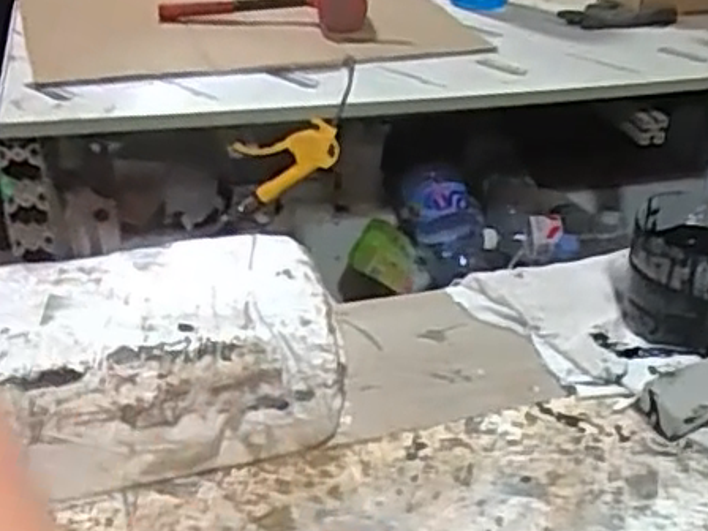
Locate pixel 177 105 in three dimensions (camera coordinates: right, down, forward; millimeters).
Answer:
(-235, -217, 1305)

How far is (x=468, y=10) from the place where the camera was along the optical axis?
1.695 metres

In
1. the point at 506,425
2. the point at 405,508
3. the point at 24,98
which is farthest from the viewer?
the point at 24,98

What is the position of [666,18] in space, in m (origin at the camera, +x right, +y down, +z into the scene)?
(0.537, -0.426, 1.568)

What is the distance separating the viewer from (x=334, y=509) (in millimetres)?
560

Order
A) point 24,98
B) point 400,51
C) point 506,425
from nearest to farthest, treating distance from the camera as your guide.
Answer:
point 506,425 → point 24,98 → point 400,51

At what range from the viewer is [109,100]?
3.990 feet

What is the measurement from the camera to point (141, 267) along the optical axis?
59.6cm

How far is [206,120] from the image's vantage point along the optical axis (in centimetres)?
124.7

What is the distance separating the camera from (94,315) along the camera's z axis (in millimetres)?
557

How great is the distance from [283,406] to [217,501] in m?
0.066

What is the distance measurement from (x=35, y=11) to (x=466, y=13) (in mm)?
766

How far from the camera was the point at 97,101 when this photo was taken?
3.982ft

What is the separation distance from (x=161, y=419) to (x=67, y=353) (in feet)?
0.210

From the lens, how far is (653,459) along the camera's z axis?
59.5 centimetres

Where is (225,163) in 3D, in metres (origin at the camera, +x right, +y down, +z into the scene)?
(-0.177, -0.142, 1.338)

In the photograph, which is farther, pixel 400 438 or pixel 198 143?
pixel 198 143

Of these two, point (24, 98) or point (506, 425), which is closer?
point (506, 425)

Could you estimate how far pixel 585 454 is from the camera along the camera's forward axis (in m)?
0.601

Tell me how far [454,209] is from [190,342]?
1082 mm

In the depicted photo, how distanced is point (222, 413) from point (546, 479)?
20.1 cm

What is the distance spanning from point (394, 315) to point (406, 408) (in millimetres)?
119
